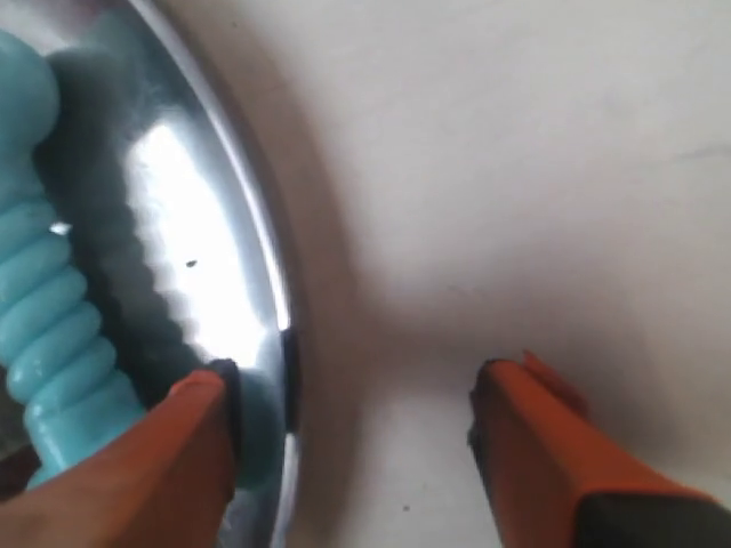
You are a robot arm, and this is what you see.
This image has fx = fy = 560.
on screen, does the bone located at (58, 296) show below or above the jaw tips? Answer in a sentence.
The bone located at (58, 296) appears above the jaw tips in the photo.
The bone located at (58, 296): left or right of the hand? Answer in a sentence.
The side of the gripper that the bone located at (58, 296) is on is the left.
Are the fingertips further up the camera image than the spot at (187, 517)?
Yes.
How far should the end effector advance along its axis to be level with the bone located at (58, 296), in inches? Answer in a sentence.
In the pointing direction, the distance still to close between the jaws and the bone located at (58, 296) is 1.1 inches.
